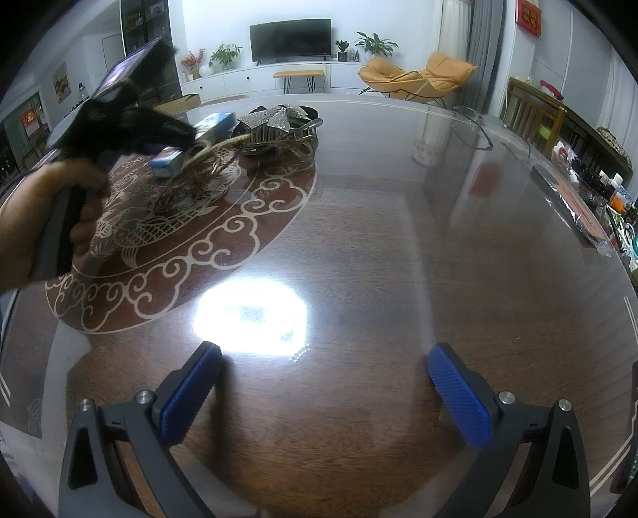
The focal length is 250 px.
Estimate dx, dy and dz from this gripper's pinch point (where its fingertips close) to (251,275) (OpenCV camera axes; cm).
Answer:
(-4.4, -3.6, 1.6)

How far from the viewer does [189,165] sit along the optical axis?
171 mm

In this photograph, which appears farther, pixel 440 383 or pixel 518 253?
pixel 518 253

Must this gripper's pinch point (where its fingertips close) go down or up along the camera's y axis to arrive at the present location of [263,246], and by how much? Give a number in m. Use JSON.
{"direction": "up", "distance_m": 0.055}

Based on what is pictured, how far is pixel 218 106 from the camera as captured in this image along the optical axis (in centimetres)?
40.7

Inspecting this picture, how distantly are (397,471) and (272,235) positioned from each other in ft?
0.518

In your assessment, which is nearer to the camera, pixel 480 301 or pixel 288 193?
pixel 480 301

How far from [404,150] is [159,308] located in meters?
0.282

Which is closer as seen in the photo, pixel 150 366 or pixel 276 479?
pixel 276 479

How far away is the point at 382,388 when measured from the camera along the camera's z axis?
0.106 meters

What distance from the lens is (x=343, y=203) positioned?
184 mm

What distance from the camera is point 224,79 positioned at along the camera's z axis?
1.984 meters

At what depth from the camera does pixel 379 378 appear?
10.9 cm

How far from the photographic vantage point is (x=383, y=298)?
5.30 inches

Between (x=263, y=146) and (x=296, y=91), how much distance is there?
2.601 metres

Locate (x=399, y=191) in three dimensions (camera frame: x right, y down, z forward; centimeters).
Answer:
(6.5, -7.0, 19.5)

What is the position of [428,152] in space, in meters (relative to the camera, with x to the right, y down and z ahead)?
(0.124, -0.144, 0.248)

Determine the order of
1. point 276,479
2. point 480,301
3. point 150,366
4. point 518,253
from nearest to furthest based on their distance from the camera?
1. point 276,479
2. point 150,366
3. point 480,301
4. point 518,253

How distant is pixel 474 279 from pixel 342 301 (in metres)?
0.091

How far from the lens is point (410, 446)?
88mm

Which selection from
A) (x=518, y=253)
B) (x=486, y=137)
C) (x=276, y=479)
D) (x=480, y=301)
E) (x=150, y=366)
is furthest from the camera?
(x=486, y=137)

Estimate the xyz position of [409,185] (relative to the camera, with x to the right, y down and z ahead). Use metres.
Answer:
(0.077, -0.080, 0.202)

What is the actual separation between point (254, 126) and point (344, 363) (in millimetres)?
199

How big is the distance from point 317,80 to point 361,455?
283.6 cm

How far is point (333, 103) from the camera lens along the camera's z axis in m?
0.366

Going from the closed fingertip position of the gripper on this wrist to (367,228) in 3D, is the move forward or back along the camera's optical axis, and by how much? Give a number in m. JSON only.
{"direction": "forward", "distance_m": 0.039}

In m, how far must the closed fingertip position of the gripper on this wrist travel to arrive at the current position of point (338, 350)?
0.013
